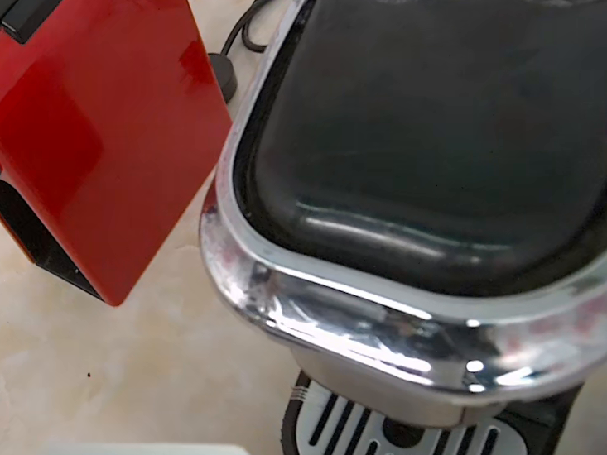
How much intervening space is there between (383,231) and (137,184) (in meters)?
0.295

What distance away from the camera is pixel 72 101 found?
12.74 inches

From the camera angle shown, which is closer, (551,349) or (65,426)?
(551,349)

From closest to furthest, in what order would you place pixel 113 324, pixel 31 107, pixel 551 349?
pixel 551 349, pixel 31 107, pixel 113 324

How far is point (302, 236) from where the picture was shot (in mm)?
135

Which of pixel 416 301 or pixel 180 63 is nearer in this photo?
pixel 416 301

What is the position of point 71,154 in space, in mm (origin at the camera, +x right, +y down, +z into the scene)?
(-143, -45, 330)

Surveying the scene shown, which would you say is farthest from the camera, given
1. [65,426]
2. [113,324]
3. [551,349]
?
[113,324]

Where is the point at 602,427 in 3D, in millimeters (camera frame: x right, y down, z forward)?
(139, 95, 335)

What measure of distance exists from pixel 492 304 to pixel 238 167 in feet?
0.214

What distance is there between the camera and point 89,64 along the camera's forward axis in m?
0.330

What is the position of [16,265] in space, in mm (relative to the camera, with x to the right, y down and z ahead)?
(-244, 28, 434)

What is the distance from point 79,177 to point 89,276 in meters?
0.069

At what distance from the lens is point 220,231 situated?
0.142 m

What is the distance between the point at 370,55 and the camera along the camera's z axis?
0.506ft

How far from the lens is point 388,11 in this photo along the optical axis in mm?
160

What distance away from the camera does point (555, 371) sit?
0.378 feet

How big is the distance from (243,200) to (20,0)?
22.7 cm

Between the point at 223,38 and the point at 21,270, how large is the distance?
0.288 meters

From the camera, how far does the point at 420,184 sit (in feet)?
0.438

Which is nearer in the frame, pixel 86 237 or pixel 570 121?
pixel 570 121

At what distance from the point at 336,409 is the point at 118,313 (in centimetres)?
17.1

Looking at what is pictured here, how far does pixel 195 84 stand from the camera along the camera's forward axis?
42.8cm
